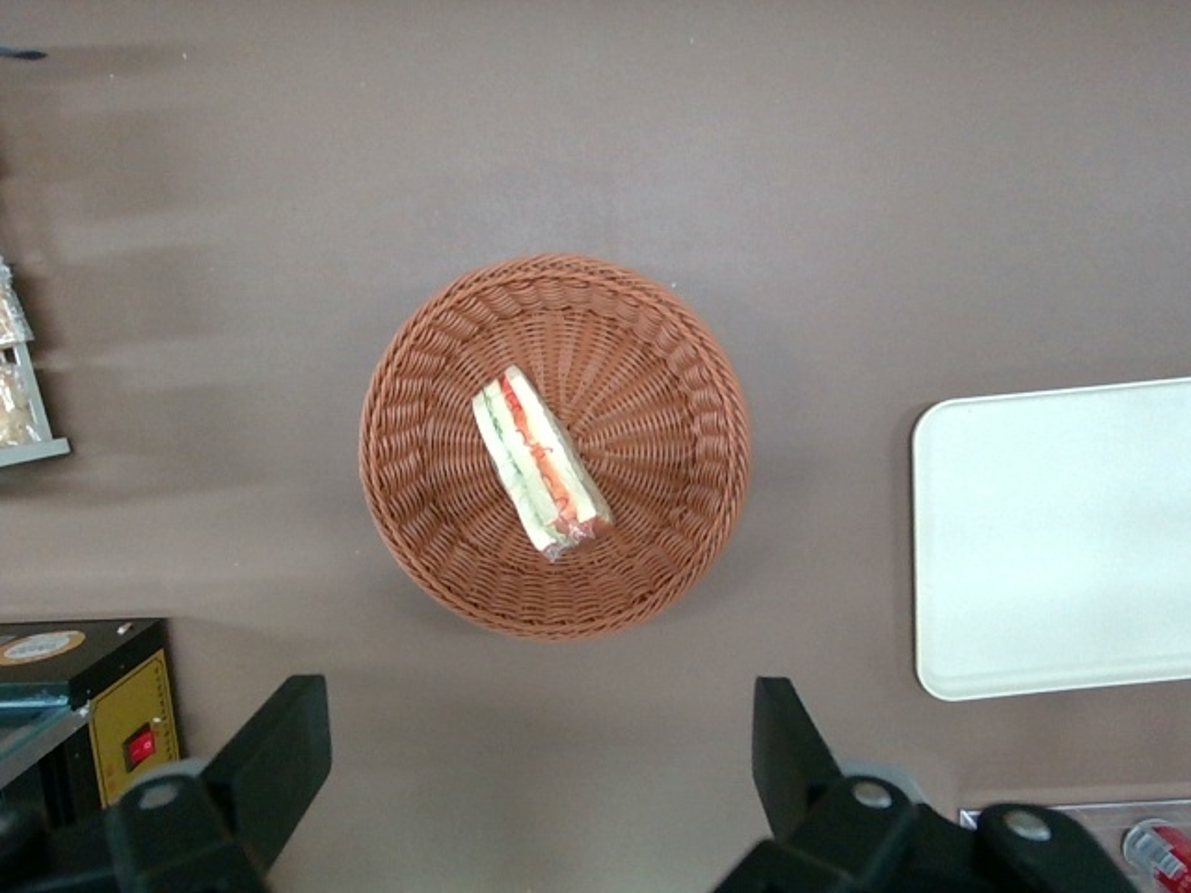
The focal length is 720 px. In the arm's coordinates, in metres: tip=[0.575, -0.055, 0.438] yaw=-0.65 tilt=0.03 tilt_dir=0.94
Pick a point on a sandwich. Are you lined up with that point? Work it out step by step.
Sandwich: pixel (538, 466)
Where the gripper would land: (581, 456)
Error right in the image: about -0.029 m
Error up in the image: about -0.002 m
Image right, in the arm's axes = (cos(yaw), sin(yaw)) = (cos(-0.65), sin(-0.65)) = (0.796, -0.605)
Image up, in the arm's axes = (-sin(yaw), cos(yaw)) = (0.605, 0.796)
Move = error right * image right + error up * image up = -0.029 * (0.796, -0.605) + (-0.002) * (0.605, 0.796) = (-0.024, 0.016) m
Goal = tip + move = (0.575, -0.055) + (-0.024, 0.016) = (0.551, -0.039) m
Length of the move = sqrt((-0.024)^2 + 0.016^2) = 0.029 m
Lined up (within 0.02 m)? 0.029 >= 0.02, so no
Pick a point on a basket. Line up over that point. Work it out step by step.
Basket: pixel (419, 505)
Where the gripper would land: (581, 456)
Error right in the image: about -0.132 m
Error up in the image: about -0.043 m
Image right, in the arm's axes = (cos(yaw), sin(yaw)) = (cos(-0.65), sin(-0.65)) = (0.796, -0.605)
Image up, in the arm's axes = (-sin(yaw), cos(yaw)) = (0.605, 0.796)
Move = error right * image right + error up * image up = -0.132 * (0.796, -0.605) + (-0.043) * (0.605, 0.796) = (-0.131, 0.046) m
Goal = tip + move = (0.575, -0.055) + (-0.131, 0.046) = (0.444, -0.009) m
Length of the move = sqrt((-0.131)^2 + 0.046^2) = 0.139 m
Lined up before moving (within 0.02 m)? 0.139 >= 0.02, so no
